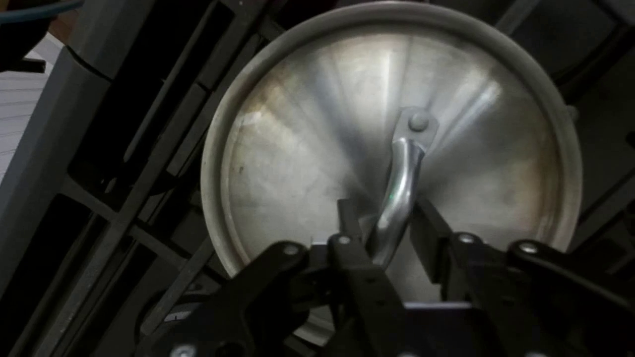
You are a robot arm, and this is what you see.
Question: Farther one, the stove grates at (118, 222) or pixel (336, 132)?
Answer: The stove grates at (118, 222)

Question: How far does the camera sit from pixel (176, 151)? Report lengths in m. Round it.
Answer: 0.21 metres

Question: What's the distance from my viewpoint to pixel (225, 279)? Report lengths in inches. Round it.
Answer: 9 inches

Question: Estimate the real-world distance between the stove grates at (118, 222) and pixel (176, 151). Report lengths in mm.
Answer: 62 millimetres

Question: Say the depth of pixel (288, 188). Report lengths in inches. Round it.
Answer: 8 inches

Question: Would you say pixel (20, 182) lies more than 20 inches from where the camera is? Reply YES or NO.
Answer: NO

